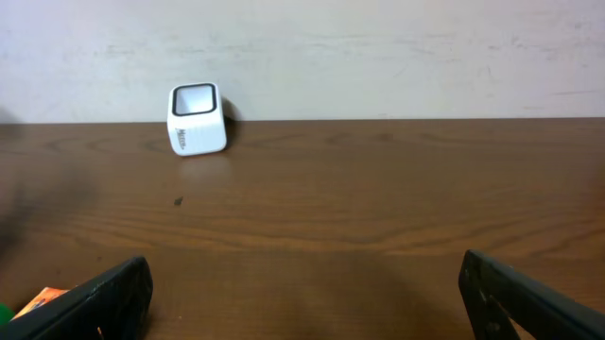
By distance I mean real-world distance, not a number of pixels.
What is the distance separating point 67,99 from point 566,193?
2.849 ft

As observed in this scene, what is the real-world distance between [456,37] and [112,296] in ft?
1.879

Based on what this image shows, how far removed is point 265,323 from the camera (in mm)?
250

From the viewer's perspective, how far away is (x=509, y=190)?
384 mm

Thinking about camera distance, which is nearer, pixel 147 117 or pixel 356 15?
pixel 356 15

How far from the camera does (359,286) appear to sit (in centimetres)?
27.6

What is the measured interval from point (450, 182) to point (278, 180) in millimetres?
230

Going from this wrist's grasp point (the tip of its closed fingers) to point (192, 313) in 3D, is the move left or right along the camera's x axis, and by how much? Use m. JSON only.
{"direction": "left", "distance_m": 0.092}

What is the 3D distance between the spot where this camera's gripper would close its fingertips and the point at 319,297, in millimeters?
190

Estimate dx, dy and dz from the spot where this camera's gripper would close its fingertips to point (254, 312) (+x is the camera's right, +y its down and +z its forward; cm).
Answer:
(-3.8, 8.7, 16.4)

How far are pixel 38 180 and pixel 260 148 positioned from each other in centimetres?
33.7

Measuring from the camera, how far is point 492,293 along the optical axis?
0.079 m

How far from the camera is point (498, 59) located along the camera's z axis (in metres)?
0.507

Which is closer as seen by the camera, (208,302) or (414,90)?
(208,302)

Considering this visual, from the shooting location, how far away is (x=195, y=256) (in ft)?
1.035

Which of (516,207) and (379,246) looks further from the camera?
(516,207)

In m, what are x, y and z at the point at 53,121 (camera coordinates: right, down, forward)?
(-0.539, -0.104, 0.665)

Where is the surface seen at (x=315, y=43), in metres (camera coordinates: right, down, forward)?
(0.026, -0.213, 0.523)

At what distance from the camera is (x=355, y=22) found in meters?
0.499

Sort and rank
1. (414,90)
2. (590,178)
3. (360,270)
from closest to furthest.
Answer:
(360,270) < (590,178) < (414,90)

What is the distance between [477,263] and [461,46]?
20.54 inches

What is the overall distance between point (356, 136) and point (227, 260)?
1.038ft

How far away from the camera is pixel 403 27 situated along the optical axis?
49.6cm

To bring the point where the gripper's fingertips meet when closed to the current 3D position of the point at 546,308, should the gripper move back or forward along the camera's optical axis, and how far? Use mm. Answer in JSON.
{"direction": "back", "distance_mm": 31}

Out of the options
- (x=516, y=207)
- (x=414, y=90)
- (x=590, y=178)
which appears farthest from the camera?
(x=414, y=90)

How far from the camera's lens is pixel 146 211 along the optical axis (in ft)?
1.260

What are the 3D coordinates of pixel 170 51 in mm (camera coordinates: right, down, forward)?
(-235, -214, 556)
